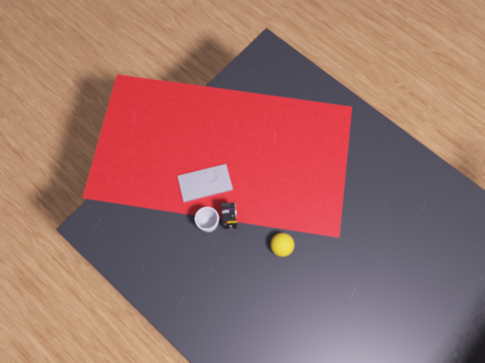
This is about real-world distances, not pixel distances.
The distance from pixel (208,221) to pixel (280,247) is 0.20 m.
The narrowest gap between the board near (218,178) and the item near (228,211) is 0.05 m.
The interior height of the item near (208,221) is 0.06 m.
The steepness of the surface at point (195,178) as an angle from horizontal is 0 deg.
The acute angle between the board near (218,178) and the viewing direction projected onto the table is 76 deg.
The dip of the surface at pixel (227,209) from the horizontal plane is 0 deg.
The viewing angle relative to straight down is 19 deg.
